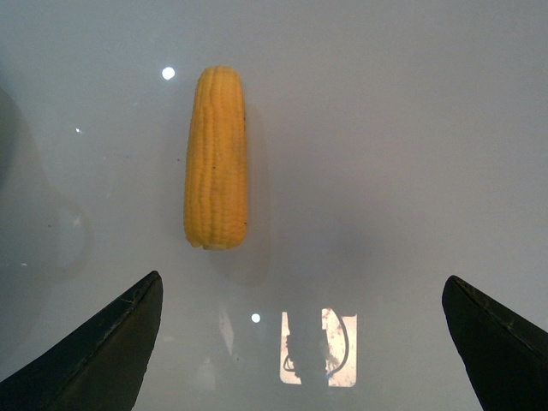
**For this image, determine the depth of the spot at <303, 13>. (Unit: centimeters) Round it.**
33 cm.

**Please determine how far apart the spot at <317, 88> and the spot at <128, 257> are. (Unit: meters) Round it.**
0.23 m.

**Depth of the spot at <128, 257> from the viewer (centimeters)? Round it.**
30 cm.

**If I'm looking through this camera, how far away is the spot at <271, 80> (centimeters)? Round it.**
32 cm.

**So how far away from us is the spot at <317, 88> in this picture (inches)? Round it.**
12 in.

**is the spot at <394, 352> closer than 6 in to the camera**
No.

